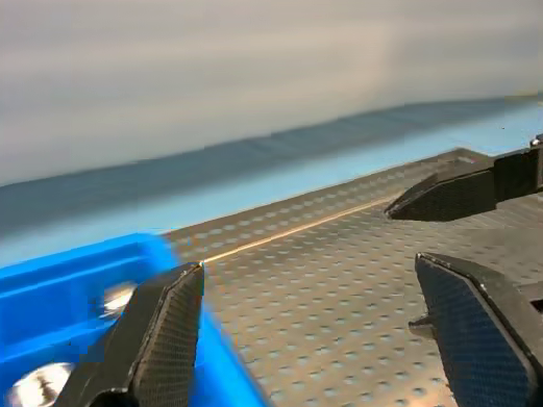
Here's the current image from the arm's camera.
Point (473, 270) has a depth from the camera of 8 centimeters.
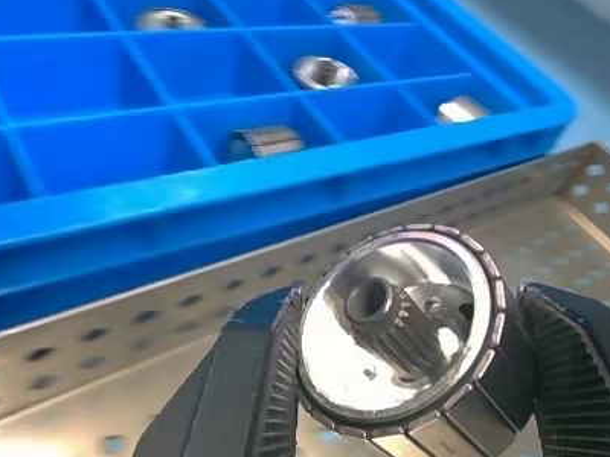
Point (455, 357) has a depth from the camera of 8 centimeters.
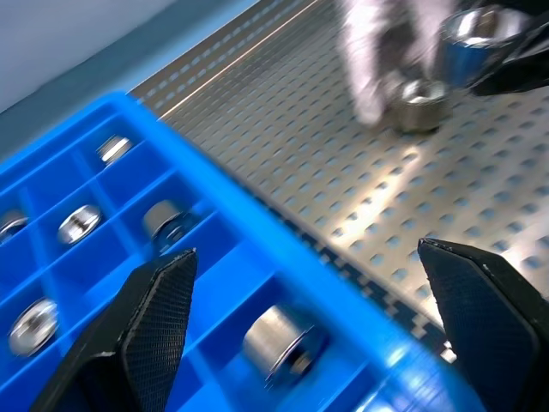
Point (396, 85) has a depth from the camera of 30 centimeters.
